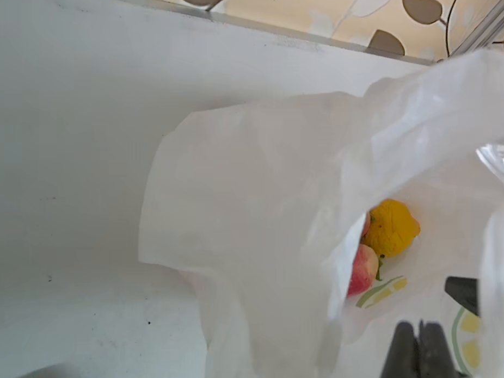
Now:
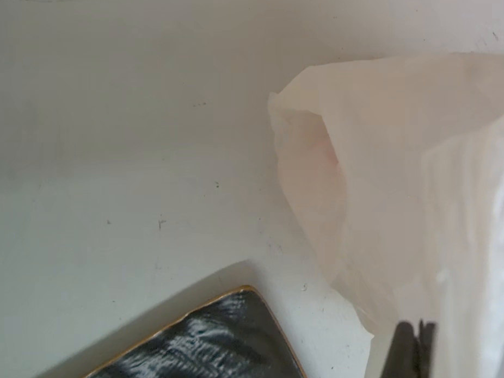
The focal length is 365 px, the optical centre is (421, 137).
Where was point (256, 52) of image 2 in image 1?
[123, 152]
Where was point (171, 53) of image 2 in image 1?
[25, 150]
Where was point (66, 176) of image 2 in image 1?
out of view
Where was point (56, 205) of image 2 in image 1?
out of view
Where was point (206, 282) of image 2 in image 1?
out of view
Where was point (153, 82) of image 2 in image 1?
out of view
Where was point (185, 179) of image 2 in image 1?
[9, 274]
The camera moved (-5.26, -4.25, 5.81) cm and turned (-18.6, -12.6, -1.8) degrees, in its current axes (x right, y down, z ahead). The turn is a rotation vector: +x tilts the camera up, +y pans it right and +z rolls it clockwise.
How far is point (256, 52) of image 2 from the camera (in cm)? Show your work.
In image 1: (123, 152)
Lens distortion: small, but non-square pixels can throw off triangulation
Depth by eye ≈ 31.5 cm
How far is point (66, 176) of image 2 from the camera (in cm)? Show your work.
In image 1: out of view, so can't triangulate
Depth by eye ≈ 23.5 cm
